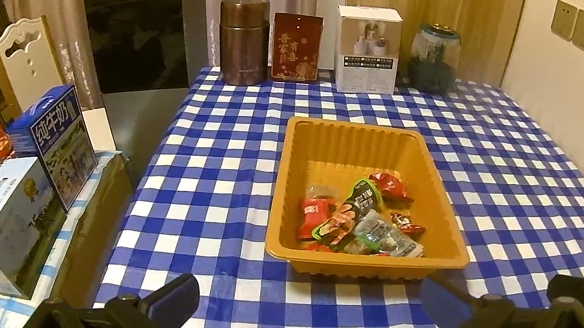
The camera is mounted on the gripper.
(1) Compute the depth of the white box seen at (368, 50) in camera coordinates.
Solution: roughly 67.4 cm
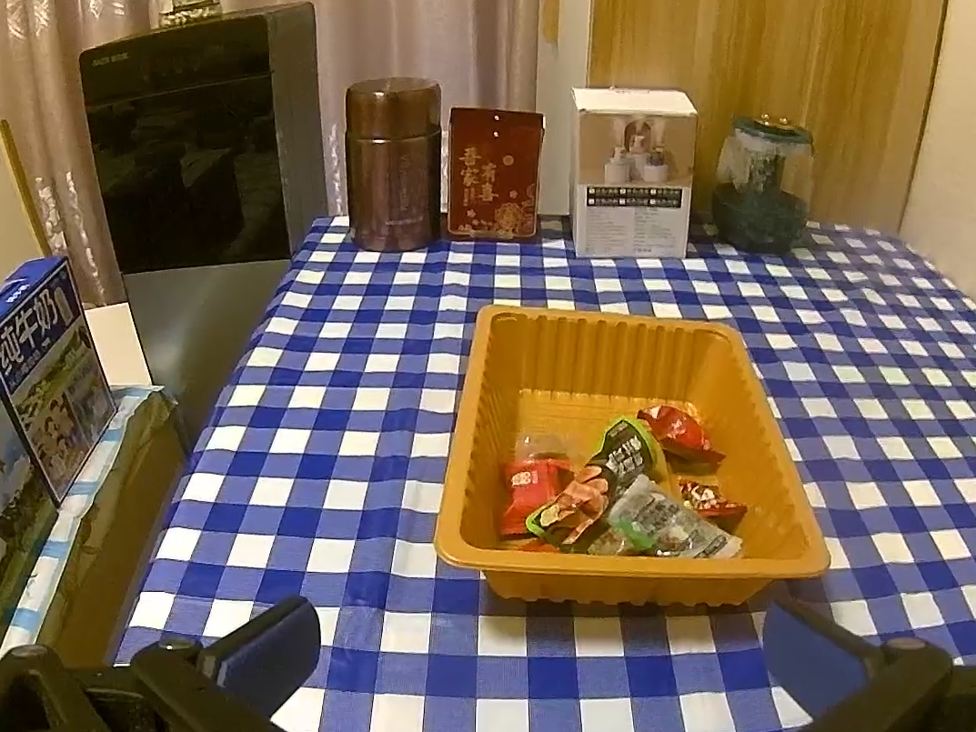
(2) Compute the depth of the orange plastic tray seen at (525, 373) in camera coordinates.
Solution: roughly 55.3 cm
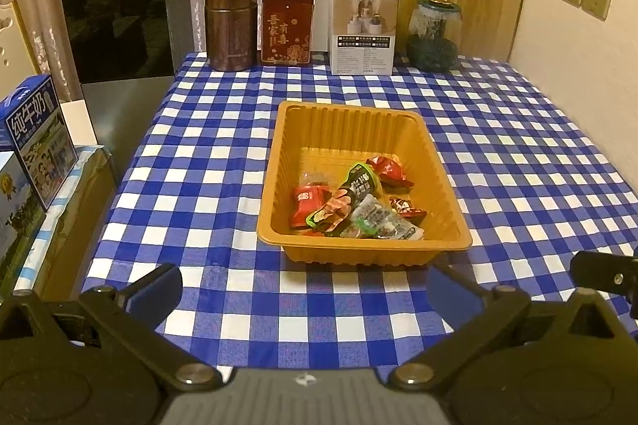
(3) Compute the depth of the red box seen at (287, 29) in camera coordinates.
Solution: roughly 73.7 cm
